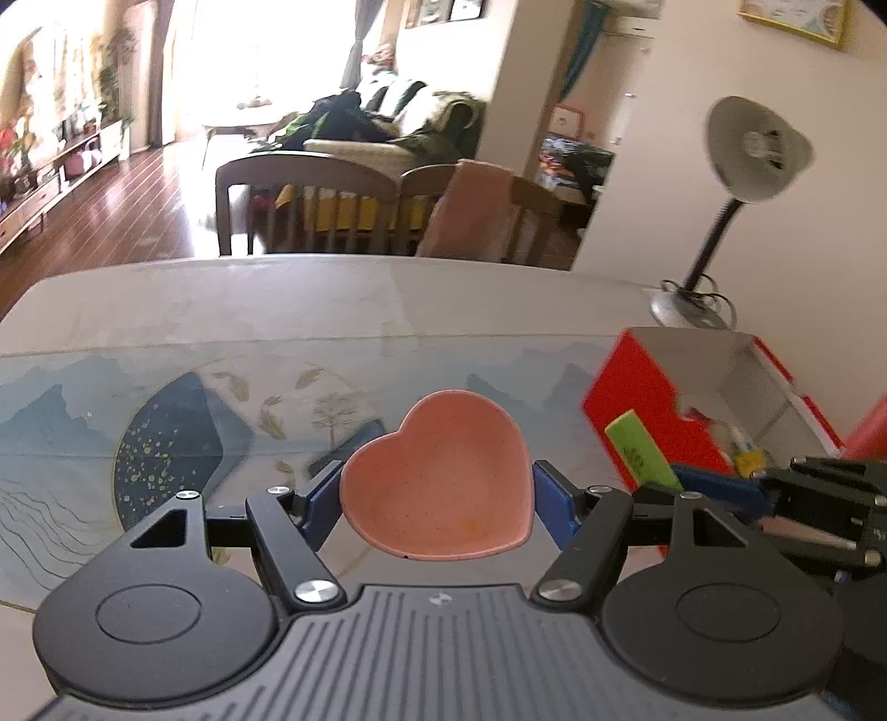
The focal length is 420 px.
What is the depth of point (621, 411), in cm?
36.7
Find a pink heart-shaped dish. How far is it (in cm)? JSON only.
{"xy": [444, 486], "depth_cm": 14.3}
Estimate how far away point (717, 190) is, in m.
0.725
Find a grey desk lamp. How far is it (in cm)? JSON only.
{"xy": [755, 153], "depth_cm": 35.8}
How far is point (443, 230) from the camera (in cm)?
100.4
